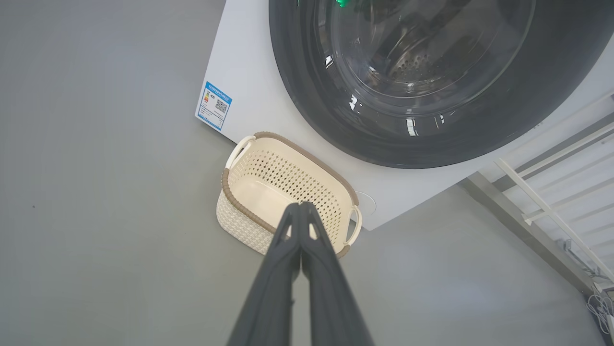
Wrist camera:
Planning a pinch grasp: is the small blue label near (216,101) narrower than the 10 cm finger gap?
yes
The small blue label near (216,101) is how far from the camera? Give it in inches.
about 20.1 in
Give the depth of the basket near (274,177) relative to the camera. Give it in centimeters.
about 56.8 cm
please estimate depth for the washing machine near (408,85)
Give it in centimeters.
about 40.8 cm
